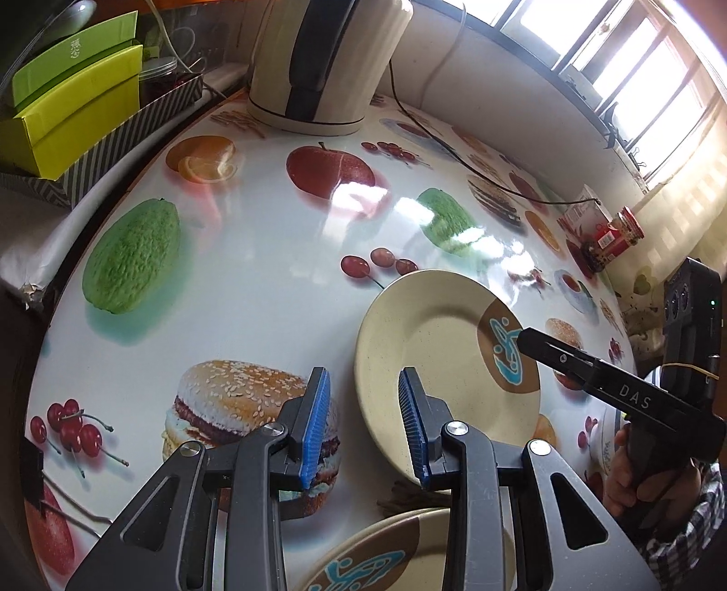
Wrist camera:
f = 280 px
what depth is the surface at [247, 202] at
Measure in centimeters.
~18.3 centimeters
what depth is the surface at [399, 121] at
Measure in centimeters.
~34.5 centimeters
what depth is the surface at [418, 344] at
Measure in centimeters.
~16.9 centimeters
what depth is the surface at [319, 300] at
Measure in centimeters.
~16.9 centimeters
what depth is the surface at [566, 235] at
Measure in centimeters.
~39.6 centimeters
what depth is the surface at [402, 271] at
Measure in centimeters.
~20.4 centimeters
